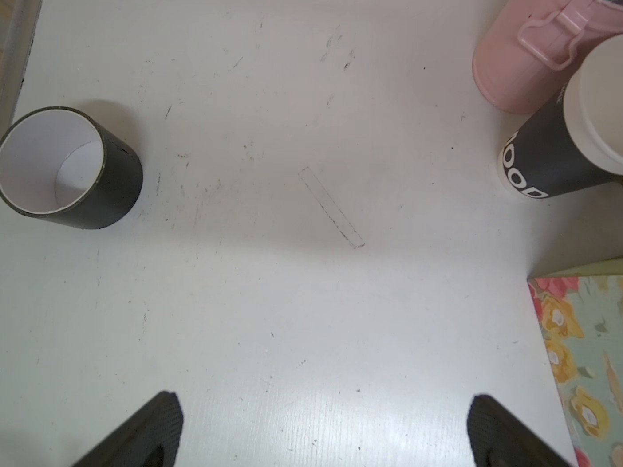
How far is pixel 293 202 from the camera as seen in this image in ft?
0.94

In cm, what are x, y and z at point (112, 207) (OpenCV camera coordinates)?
(-17.2, -2.0, 26.8)

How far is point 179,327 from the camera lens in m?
0.27

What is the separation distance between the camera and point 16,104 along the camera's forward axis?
1.011 feet

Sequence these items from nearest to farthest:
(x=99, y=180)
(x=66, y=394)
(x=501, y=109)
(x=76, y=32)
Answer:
(x=99, y=180)
(x=66, y=394)
(x=501, y=109)
(x=76, y=32)

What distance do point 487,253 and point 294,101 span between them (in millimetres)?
234

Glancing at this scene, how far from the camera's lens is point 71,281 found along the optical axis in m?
0.28

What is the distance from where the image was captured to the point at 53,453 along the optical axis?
10.09 inches

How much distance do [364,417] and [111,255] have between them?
268 mm

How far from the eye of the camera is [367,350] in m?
0.26

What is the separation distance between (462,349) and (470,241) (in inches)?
3.69

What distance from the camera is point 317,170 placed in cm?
29.1

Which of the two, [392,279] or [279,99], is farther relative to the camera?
[279,99]

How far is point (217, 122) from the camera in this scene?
0.987 feet

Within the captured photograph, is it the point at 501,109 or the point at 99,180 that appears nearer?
the point at 99,180

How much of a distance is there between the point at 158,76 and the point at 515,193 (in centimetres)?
36.8

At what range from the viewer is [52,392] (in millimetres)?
264

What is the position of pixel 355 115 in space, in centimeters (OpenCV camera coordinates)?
(4.5, -11.0, 29.9)

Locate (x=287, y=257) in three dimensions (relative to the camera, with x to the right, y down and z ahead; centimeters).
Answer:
(-2.1, 2.2, 27.8)

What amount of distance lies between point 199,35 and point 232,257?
21.7cm

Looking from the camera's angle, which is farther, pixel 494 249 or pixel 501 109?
pixel 501 109

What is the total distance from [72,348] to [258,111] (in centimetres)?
26.3

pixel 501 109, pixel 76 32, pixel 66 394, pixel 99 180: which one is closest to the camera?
pixel 99 180
